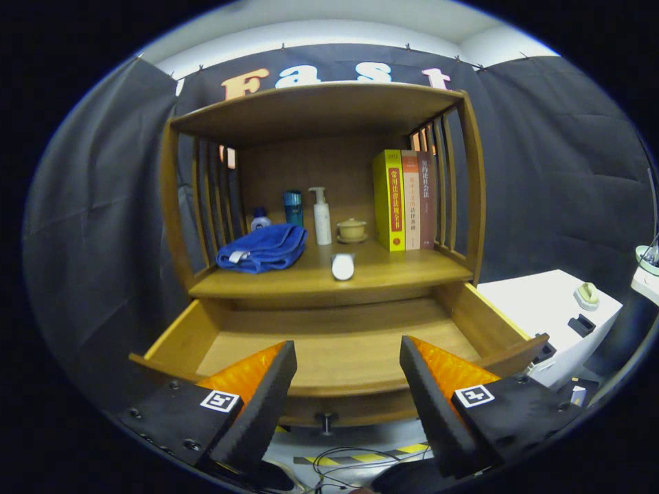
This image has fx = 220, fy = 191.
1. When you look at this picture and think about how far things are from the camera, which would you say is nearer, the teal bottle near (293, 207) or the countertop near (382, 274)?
countertop
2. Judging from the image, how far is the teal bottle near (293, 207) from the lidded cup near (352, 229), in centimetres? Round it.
18
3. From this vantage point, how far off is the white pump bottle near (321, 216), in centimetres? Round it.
65
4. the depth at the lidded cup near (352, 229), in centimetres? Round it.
62
